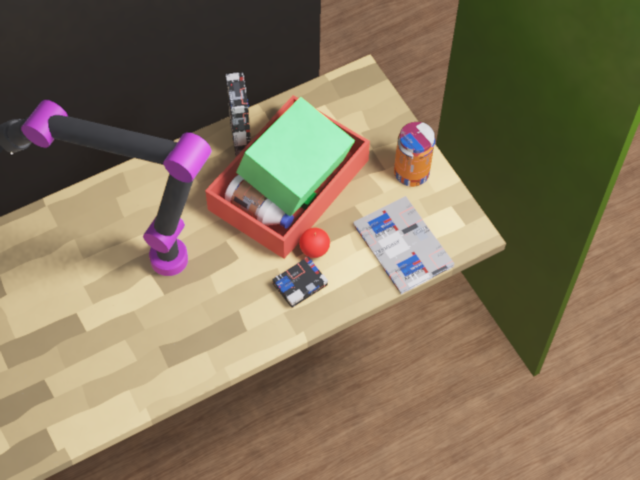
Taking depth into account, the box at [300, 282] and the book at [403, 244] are 0.2 m apart.
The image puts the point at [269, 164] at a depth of 2.5 m.
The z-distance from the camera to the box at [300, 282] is 2.6 m.
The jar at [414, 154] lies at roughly 2.6 m from the camera.
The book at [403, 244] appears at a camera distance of 2.6 m.
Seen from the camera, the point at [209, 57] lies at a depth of 3.0 m.
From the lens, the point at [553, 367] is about 3.5 m away.
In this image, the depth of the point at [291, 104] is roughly 2.7 m.
